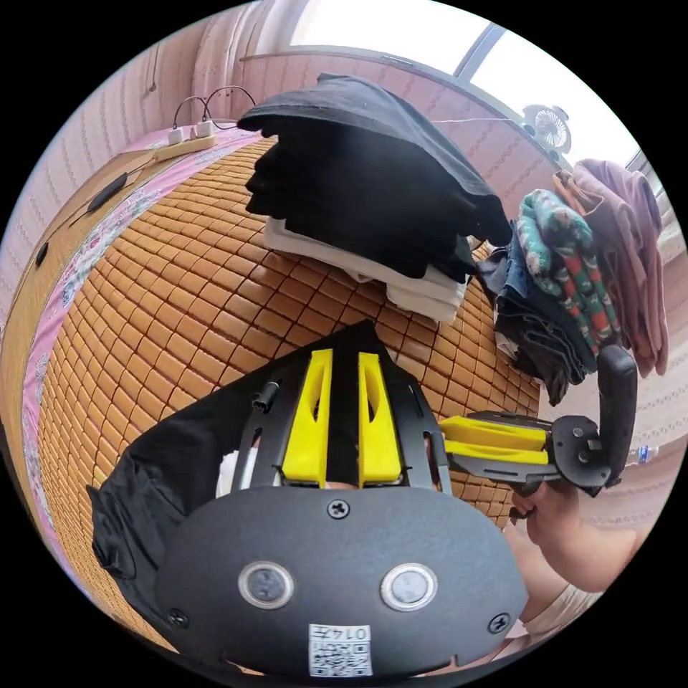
<question>depth of the spot at pixel (202, 283)
A: 22.0 centimetres
B: 41.8 centimetres</question>
<answer>A</answer>
<question>Checking: how far is the spot at pixel (441, 312) from my camera right now?
A: 39.0 centimetres
B: 23.7 centimetres
C: 8.7 centimetres
D: 14.3 centimetres</question>
<answer>B</answer>
<question>Is the spot at pixel (470, 362) or is the spot at pixel (297, 241) the farther one from the camera?
A: the spot at pixel (470, 362)
B: the spot at pixel (297, 241)</question>
<answer>A</answer>
<question>In terms of distance to the camera, which is greater: the spot at pixel (466, 296) or the spot at pixel (288, 236)?
A: the spot at pixel (466, 296)
B: the spot at pixel (288, 236)</question>
<answer>A</answer>
<question>Can you estimate how far the spot at pixel (470, 362) is from the spot at pixel (288, 236)?
A: 31.2 centimetres
B: 15.3 centimetres
C: 21.9 centimetres</question>
<answer>A</answer>
<question>How far does the camera sit from the spot at pixel (258, 367)?
A: 21.2 centimetres
B: 12.0 centimetres</question>
<answer>A</answer>
<question>Now find how far the spot at pixel (297, 241) is from the spot at pixel (441, 312).
A: 19.9 centimetres
B: 12.7 centimetres</question>
<answer>A</answer>
